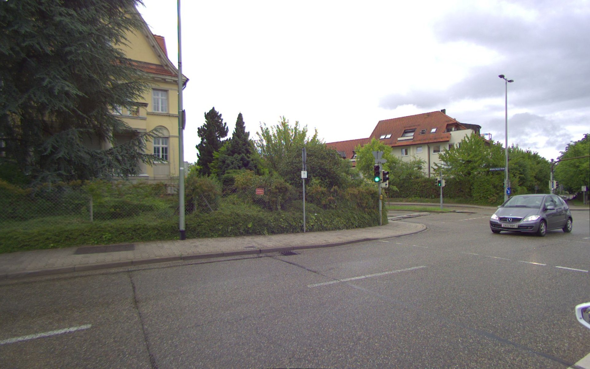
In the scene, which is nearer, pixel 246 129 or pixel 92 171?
pixel 92 171

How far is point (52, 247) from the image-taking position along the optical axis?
746 centimetres

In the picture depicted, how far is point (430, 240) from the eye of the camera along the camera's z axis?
9.77 m

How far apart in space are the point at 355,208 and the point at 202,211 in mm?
7090

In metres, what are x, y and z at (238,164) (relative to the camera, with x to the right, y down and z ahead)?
(-3.85, -1.40, 19.83)

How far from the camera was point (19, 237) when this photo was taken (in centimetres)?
721

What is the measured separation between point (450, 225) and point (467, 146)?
27058 millimetres

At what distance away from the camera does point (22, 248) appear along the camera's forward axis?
725 centimetres

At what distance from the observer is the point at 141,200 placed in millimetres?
9615

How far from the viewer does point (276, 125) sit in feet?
58.6

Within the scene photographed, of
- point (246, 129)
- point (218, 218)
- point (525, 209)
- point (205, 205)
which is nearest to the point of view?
point (218, 218)

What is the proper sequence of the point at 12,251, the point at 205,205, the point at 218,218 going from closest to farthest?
the point at 12,251 → the point at 218,218 → the point at 205,205

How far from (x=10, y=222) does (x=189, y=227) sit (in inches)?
192

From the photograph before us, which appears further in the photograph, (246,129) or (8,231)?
(246,129)

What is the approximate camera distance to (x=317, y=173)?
14.0 metres

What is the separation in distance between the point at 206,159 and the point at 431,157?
121ft

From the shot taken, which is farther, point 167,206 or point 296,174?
point 296,174

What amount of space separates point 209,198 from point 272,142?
23.5ft

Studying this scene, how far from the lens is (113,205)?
963 cm

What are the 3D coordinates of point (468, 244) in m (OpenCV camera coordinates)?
(5.14, 1.67, 9.09)

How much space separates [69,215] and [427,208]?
26.9 meters

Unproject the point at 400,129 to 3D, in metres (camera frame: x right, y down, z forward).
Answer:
(17.81, -9.45, 52.14)

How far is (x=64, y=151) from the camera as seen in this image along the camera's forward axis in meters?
9.92
